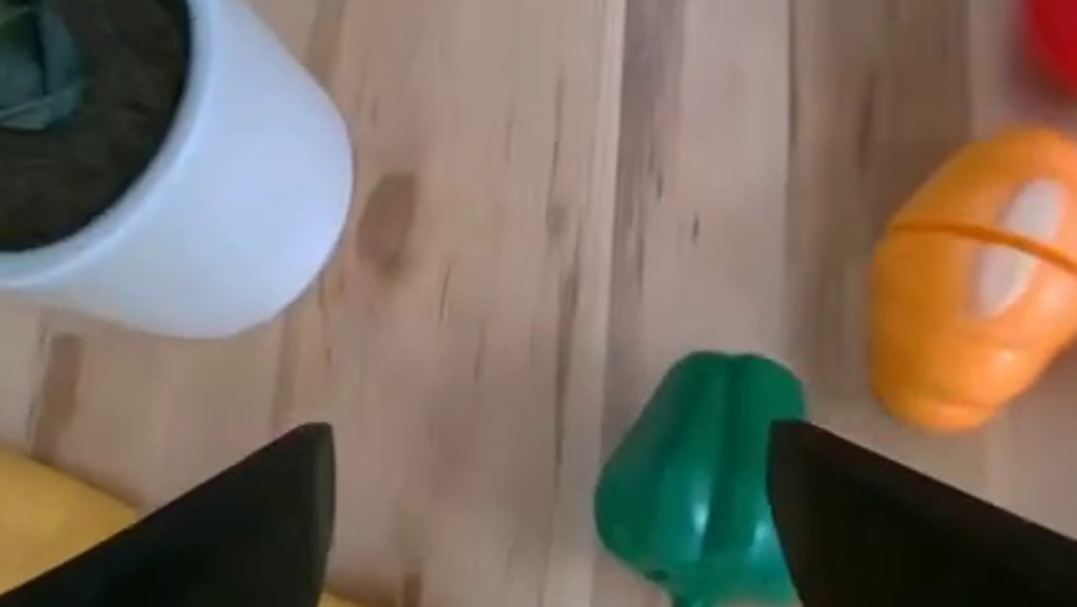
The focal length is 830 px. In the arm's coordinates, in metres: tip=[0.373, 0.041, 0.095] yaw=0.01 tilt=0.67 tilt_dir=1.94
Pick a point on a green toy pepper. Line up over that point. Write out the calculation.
Green toy pepper: pixel (683, 507)
Going straight down, the gripper lands at: (621, 483)
Error right in the image ≈ 0.013 m
Error up in the image ≈ -0.005 m
Image right, in the arm's axes = (cos(yaw), sin(yaw)) = (cos(0.01), sin(0.01)) = (1.000, 0.010)
Image up, in the arm's axes = (-sin(yaw), cos(yaw)) = (-0.010, 1.000)
Move = error right × image right + error up × image up = 0.013 × (1.000, 0.010) + (-0.005) × (-0.010, 1.000) = (0.013, -0.005) m
Goal = tip + move = (0.373, 0.041) + (0.013, -0.005) = (0.386, 0.036) m
Distance to move = √(0.013² + (-0.005)²) = 0.014 m
Lined up to begin with (within 0.02 m)? 0.014 < 0.02, so yes
